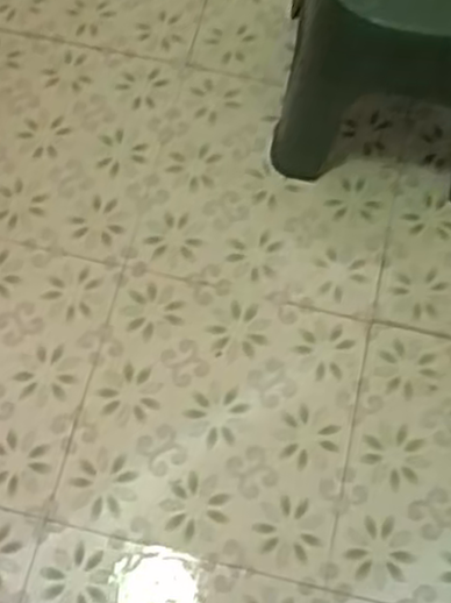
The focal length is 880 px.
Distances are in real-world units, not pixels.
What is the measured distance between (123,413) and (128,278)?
0.532ft

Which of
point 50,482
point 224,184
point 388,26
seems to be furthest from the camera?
point 224,184

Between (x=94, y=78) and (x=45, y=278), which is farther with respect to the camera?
(x=94, y=78)

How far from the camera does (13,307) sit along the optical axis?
106.0 centimetres

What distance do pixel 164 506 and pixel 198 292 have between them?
25.2 cm

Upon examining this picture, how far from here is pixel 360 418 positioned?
3.304 ft

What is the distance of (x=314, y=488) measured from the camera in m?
0.98

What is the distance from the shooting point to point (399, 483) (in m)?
0.98

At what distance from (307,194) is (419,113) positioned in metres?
0.18

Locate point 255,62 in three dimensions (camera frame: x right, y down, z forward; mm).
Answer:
(40, -322, 1175)

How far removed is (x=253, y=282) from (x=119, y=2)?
0.46 m

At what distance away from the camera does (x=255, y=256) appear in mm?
1081

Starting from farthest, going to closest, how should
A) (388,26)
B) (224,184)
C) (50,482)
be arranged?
1. (224,184)
2. (50,482)
3. (388,26)

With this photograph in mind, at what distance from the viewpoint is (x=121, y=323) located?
1046mm

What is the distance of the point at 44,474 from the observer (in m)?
0.99

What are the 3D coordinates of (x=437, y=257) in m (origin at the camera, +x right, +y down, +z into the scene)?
(0.260, -0.054, 1.077)

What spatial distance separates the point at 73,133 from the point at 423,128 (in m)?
0.46

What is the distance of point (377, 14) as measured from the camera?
883 mm

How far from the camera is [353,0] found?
2.908 feet

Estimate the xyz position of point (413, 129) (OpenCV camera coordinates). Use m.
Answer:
(0.241, -0.220, 1.123)

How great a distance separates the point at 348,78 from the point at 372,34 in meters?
0.07

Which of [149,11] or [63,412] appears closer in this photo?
[63,412]

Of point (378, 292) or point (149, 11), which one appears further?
point (149, 11)
